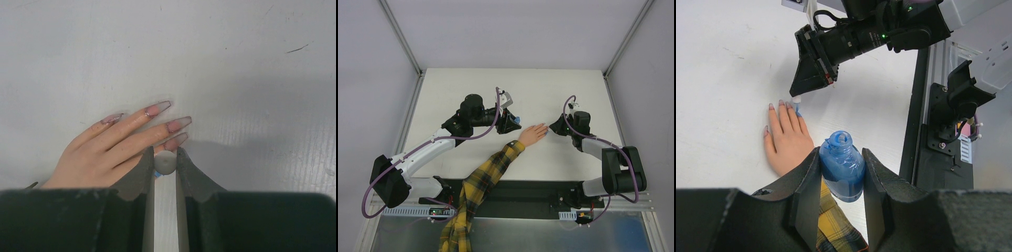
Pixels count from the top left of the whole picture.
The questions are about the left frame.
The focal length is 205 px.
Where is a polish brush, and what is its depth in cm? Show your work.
Pixel: (165, 164)
Opposite edges: (165, 151), (165, 175)
Size in pixels = 175 - 151 = 24 px
True size ≈ 1.5 cm
Depth = focal length · true size / size in pixels = 205 · 1.5 / 24 = 12.8 cm
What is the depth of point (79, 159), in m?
0.208
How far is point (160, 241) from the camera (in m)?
0.198
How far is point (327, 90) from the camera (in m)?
0.140
